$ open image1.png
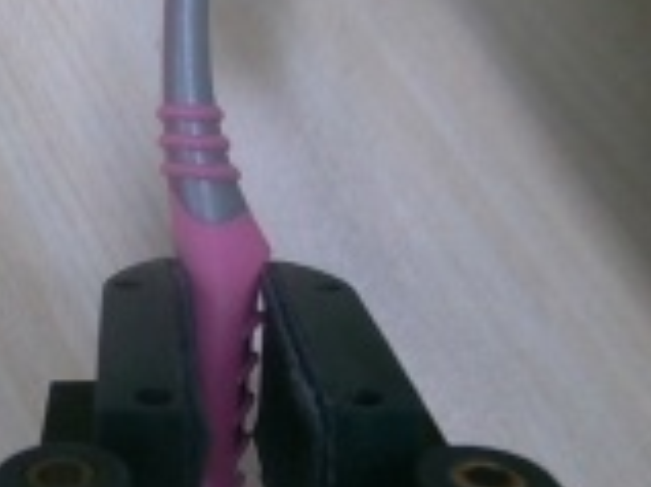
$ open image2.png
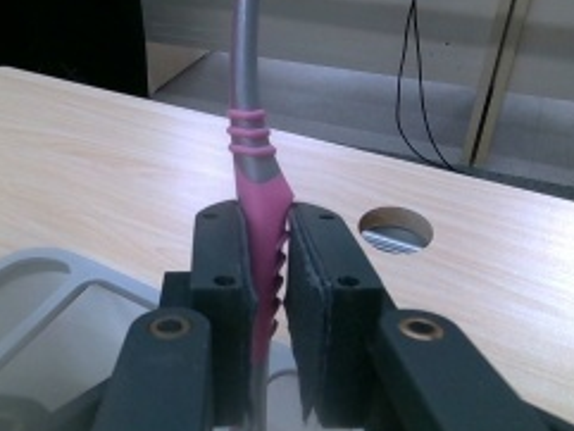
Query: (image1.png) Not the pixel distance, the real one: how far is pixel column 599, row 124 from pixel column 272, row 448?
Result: 8.0cm
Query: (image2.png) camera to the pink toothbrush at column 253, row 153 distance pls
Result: 9.9cm
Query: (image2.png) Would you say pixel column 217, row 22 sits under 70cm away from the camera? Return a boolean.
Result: false
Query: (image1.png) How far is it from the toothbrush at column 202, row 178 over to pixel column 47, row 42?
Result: 5.4cm
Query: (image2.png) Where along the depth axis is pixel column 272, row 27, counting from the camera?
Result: 151.0cm
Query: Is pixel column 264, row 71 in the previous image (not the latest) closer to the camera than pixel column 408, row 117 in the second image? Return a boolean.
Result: true
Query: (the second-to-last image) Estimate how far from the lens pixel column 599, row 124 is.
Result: 14.6cm
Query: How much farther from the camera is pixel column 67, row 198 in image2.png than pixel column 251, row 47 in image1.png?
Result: 26.4cm
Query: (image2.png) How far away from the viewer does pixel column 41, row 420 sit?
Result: 5.4cm
